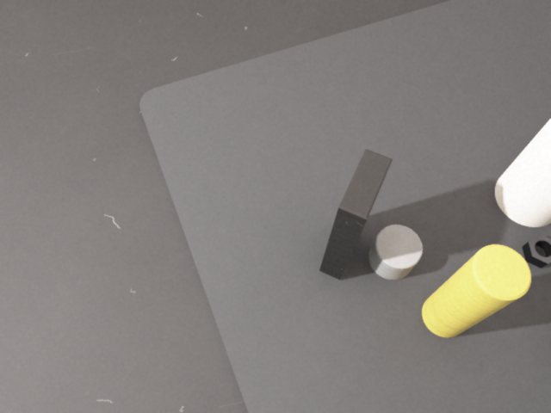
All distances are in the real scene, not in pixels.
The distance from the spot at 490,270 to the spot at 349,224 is 6cm.
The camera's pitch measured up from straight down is 26 deg.
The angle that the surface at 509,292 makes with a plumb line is 89 deg.
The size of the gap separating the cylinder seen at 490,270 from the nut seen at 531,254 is 5cm.
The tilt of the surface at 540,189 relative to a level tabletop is 90 deg.
